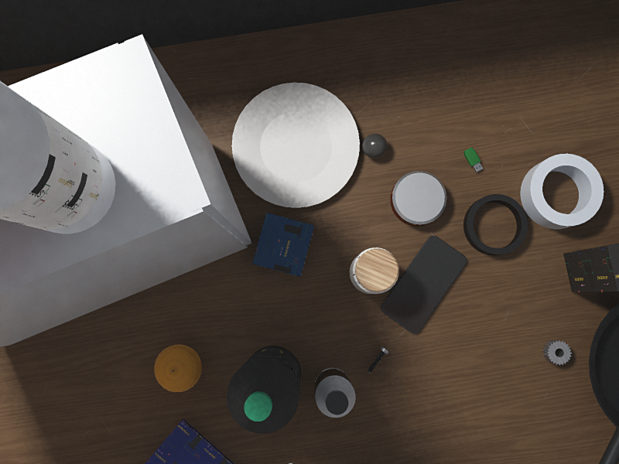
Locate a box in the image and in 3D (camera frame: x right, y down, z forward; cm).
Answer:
(283, 244), at (-4.0, 2.0, 101.7)

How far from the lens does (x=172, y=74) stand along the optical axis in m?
1.072

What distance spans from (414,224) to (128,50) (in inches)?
21.66

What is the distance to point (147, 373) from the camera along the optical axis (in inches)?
40.31

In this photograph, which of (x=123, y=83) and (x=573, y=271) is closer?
(x=123, y=83)

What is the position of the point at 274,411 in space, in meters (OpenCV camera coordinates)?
(-0.040, 0.205, 0.745)

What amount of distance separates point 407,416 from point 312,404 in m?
0.148

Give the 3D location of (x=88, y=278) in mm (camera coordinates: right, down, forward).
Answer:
(-239, 50, 707)

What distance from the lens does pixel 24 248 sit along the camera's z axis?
1.966ft

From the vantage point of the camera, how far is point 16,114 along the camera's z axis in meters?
0.403

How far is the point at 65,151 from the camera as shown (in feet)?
1.577

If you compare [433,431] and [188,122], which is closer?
[188,122]

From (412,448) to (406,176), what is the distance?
1.383 ft

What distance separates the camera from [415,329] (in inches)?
40.28

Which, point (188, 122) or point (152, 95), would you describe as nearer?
point (152, 95)

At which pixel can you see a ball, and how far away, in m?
(374, 145), 1.020 m

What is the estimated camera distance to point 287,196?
103.8 centimetres

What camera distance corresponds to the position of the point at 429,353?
1.028 m

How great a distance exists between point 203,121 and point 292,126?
145mm
